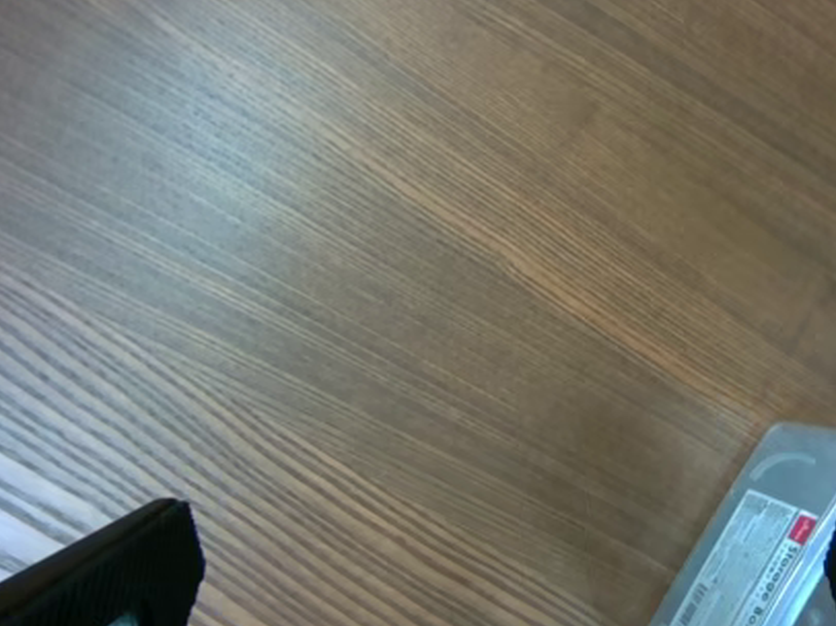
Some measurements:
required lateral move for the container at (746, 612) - Right
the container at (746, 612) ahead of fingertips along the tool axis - 11.8 centimetres
